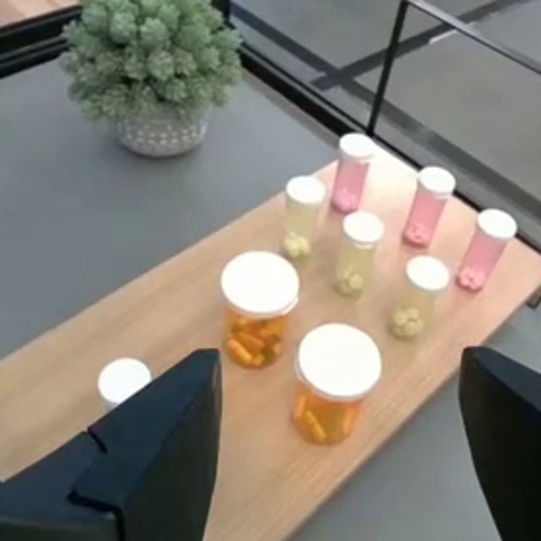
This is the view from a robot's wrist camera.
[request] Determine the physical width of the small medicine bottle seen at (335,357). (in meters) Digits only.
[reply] 0.039
